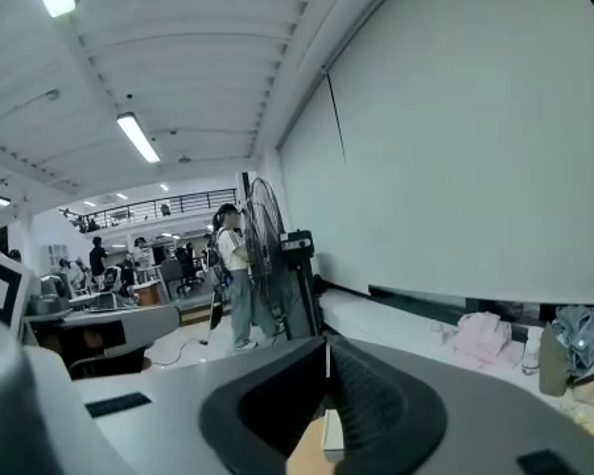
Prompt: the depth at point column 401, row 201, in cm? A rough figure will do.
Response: 106 centimetres

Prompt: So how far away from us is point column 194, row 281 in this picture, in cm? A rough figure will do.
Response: 417 centimetres

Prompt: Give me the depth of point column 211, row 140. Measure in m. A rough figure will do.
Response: 3.09 metres

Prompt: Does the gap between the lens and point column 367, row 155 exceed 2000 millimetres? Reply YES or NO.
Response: NO

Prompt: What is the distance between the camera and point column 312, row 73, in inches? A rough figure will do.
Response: 63 inches

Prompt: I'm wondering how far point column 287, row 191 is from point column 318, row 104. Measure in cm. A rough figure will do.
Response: 152 centimetres

